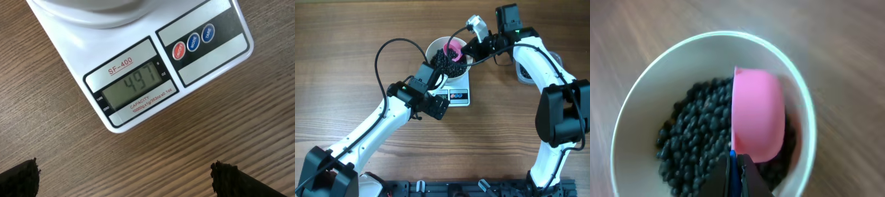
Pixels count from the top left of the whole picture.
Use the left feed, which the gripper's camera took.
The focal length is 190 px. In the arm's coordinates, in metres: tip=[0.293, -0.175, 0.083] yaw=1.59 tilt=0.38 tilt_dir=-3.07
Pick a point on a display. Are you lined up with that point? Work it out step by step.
Display: pixel (138, 86)
Where the gripper would land: (131, 131)
Error right in the image: about 0.006 m
Error up in the image: about 0.045 m
Image right, in the arm's axes = (cos(yaw), sin(yaw)) = (cos(1.59), sin(1.59)) = (-0.019, 1.000)
Image up, in the arm's axes = (-sin(yaw), cos(yaw)) = (-1.000, -0.019)
Move = error right * image right + error up * image up = 0.006 * (-0.019, 1.000) + 0.045 * (-1.000, -0.019) = (-0.045, 0.005) m
Goal = tip + move = (0.293, -0.175) + (-0.045, 0.005) = (0.248, -0.170) m
Length of the move = sqrt((-0.045)^2 + 0.005^2) = 0.045 m
Lined up (within 0.02 m)? 0.045 >= 0.02, so no
